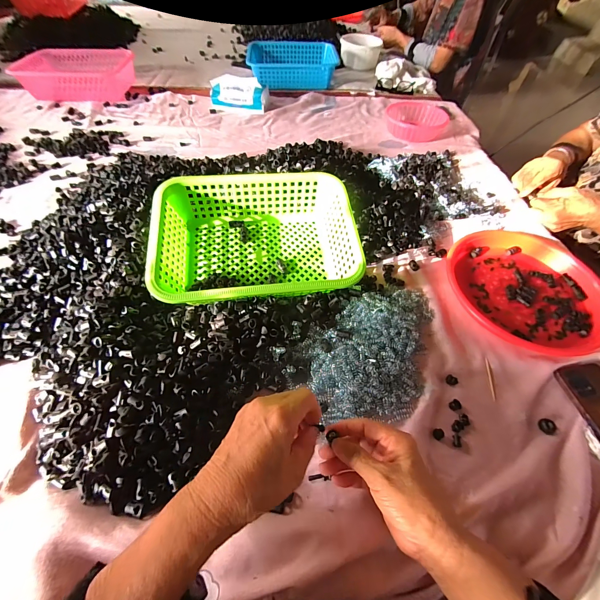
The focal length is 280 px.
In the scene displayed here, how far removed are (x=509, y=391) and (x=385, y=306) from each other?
8.03 inches

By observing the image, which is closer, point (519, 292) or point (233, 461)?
point (233, 461)

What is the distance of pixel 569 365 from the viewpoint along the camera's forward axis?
1.321ft

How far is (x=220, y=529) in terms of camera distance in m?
0.198

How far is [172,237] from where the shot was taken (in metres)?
0.440

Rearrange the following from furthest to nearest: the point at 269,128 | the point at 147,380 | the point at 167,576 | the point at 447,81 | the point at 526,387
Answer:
the point at 447,81 > the point at 269,128 > the point at 526,387 > the point at 147,380 > the point at 167,576

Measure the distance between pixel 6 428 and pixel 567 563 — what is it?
2.115 ft

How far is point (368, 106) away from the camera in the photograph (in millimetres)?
921

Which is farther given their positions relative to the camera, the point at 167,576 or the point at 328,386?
the point at 328,386

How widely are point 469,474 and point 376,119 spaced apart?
3.065ft

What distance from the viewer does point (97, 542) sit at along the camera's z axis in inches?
10.78

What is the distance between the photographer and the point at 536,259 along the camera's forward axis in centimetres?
53.8

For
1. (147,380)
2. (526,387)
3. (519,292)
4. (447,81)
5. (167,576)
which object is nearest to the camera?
(167,576)

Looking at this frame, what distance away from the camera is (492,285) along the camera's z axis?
49.6 centimetres

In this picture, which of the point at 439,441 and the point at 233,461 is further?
the point at 439,441

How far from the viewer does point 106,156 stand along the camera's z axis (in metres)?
0.707

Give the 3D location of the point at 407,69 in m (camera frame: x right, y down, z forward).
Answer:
(0.399, -0.858, 1.051)

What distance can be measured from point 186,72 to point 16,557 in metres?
1.319

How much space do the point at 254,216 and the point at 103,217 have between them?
24.3cm

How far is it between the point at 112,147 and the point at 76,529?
0.810m

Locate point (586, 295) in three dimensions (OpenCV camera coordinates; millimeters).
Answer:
(491, -7, 484)

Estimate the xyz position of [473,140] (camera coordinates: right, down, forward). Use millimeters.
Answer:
(498, -459, 810)

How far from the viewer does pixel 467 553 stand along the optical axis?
8.69 inches
